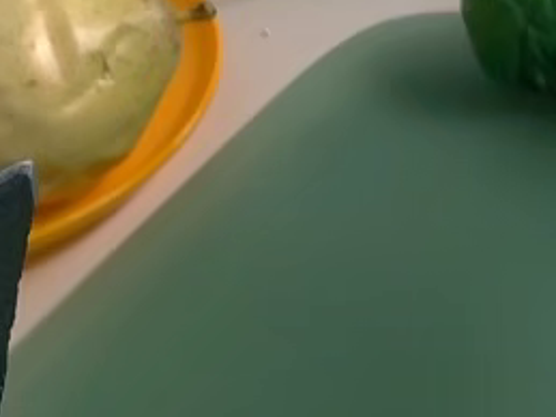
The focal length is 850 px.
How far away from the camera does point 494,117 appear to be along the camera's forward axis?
0.284 meters

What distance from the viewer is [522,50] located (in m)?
0.267

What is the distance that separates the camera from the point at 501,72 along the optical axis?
0.918 ft

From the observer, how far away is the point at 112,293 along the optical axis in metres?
0.234

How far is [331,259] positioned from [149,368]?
0.196ft

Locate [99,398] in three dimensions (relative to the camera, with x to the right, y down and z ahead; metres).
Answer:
(-0.043, 0.046, 0.210)

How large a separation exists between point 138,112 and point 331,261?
0.068m

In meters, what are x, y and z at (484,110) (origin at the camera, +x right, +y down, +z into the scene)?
(0.070, -0.033, 0.287)

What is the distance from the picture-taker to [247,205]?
25.9cm

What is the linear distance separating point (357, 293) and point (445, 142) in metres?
0.070

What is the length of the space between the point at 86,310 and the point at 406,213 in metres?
0.096

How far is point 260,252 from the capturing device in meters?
0.245

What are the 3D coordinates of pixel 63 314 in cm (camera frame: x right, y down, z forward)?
(-5.7, 2.8, 22.8)

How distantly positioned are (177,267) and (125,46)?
6.3 cm

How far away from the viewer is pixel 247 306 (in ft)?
0.756

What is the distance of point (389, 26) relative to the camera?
0.327 m

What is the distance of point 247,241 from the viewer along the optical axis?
0.813 ft

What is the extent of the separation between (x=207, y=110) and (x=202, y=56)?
19 mm
